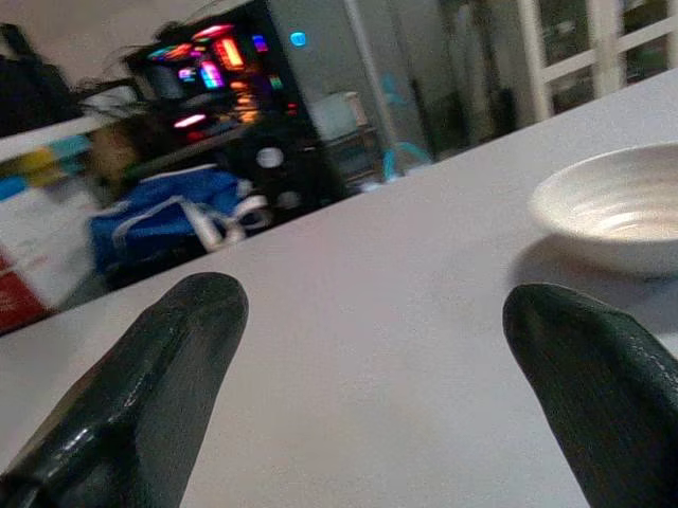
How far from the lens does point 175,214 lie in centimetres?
78.4

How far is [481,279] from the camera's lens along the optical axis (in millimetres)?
367

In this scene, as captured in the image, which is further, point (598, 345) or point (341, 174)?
point (341, 174)

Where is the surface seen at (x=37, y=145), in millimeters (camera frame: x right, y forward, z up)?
(-577, 815, 208)

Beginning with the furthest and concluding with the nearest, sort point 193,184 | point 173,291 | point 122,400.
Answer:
point 193,184, point 173,291, point 122,400

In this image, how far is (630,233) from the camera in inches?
13.32

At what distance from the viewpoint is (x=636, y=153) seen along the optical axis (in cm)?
35.2

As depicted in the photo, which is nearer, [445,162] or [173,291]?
[173,291]

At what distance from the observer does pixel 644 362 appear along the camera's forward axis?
64mm

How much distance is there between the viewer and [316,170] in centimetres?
93.0

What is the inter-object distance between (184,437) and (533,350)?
0.235 ft

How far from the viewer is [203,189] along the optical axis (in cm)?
81.2

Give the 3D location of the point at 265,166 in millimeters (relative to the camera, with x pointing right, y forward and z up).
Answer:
(-161, 905, 185)

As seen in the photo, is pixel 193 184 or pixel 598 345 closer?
pixel 598 345

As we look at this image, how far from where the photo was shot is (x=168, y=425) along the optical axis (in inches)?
2.63

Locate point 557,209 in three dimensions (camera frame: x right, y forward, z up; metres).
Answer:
(0.177, 0.353, 0.038)

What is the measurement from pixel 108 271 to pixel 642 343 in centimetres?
89.9

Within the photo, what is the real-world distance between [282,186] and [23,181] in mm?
481

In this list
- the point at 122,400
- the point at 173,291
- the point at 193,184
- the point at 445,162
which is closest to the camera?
the point at 122,400

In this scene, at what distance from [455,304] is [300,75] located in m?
0.879

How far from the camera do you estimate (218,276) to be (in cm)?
9.6

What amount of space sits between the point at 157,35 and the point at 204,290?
1.115m
